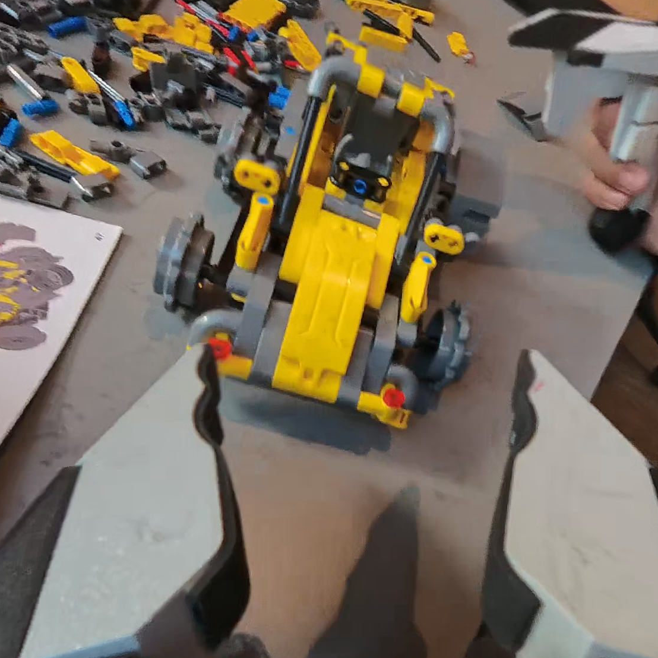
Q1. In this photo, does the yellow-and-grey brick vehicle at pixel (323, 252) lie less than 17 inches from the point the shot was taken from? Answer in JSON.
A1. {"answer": true}

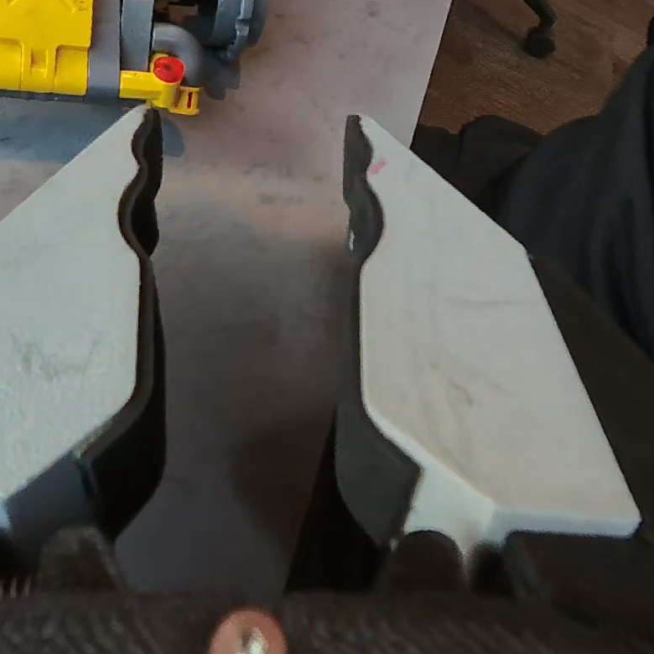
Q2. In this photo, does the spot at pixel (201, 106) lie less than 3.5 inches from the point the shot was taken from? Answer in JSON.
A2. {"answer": false}

